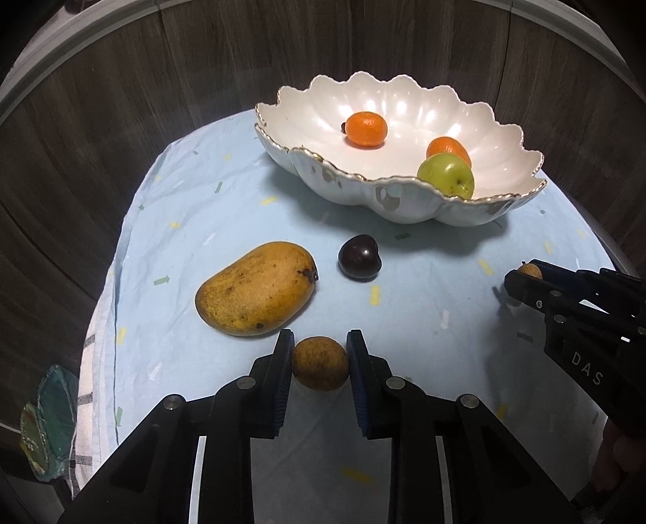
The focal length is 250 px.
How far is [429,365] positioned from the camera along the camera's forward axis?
12.8cm

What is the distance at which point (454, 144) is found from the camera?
18.1 centimetres

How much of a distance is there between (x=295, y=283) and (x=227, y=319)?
0.136 feet

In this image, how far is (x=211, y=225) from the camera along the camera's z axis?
0.645 feet

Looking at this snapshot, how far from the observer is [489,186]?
192 mm

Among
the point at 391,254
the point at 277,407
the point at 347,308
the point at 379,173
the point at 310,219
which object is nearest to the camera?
the point at 277,407

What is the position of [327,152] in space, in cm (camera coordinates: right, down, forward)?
(0.8, -12.7, 23.9)

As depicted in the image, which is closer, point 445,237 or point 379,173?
point 445,237

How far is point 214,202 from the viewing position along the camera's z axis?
21.2 cm

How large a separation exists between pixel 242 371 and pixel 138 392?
0.268 ft

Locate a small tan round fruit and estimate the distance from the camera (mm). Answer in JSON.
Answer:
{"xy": [320, 364], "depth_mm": 100}

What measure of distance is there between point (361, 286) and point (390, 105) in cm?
26.9

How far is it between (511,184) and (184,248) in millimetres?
295

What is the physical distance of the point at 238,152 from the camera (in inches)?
10.34

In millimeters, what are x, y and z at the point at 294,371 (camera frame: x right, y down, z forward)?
(-12, 45, 106)

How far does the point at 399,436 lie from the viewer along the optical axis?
5.4cm

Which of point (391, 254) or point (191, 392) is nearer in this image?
point (191, 392)

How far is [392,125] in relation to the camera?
272mm
